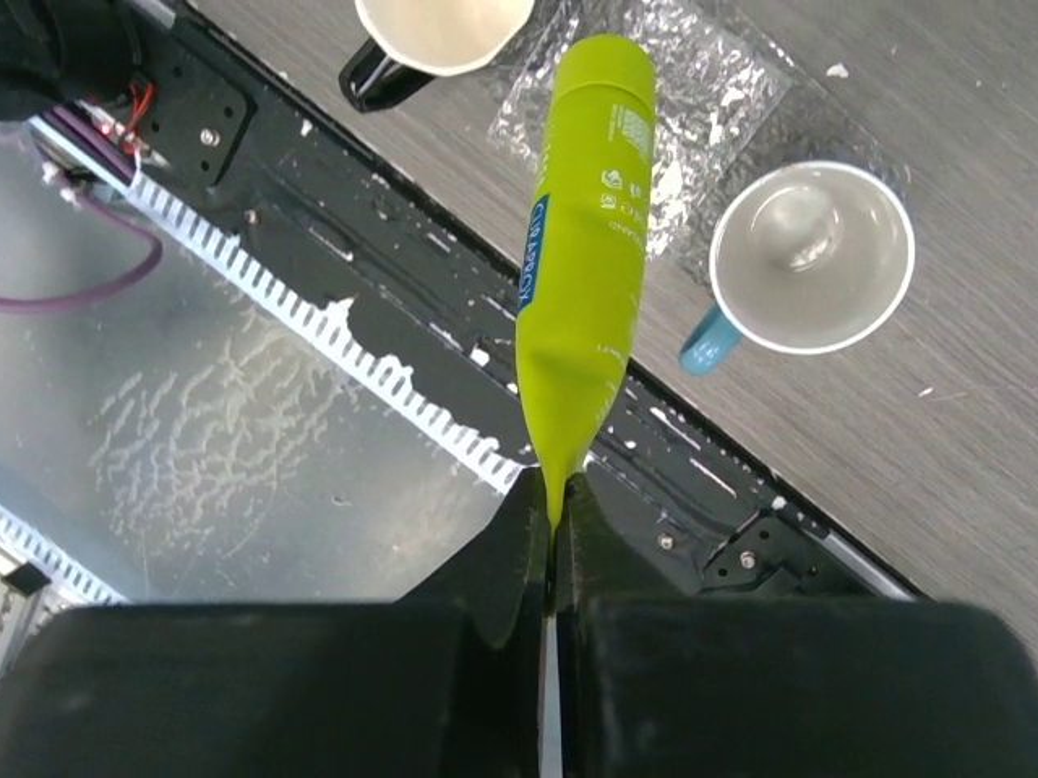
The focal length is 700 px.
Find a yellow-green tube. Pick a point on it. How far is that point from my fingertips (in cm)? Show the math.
Where the fingertips would meet: at (551, 483), depth: about 14.9 cm
Yellow-green tube: at (586, 230), depth: about 15.6 cm
Ahead = object depth - fingertip depth = 15.6 - 14.9 = 0.7 cm
Right of the fingertips: about 0.8 cm
Down from the fingertips: about -5.5 cm
Distance = sqrt(ahead^2 + right^2 + down^2) = sqrt(0.7^2 + 0.8^2 + (-5.5)^2) = 5.6 cm
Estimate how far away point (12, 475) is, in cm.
60.5
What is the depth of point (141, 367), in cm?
52.9
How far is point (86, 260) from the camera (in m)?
0.51
